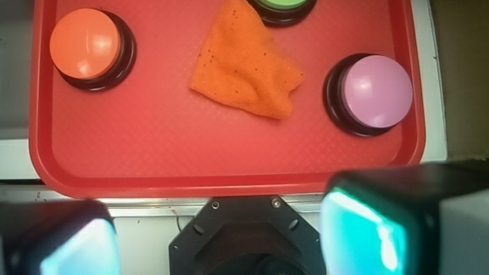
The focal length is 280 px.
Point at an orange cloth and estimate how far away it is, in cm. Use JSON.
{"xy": [245, 64], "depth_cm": 27.4}
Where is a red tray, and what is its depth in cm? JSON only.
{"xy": [220, 163], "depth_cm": 28.5}
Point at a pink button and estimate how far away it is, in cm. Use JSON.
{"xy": [378, 89], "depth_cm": 25.8}
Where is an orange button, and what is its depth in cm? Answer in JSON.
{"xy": [86, 44], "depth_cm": 25.4}
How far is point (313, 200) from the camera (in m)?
0.284
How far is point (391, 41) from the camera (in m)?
0.300
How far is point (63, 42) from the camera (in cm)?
25.3
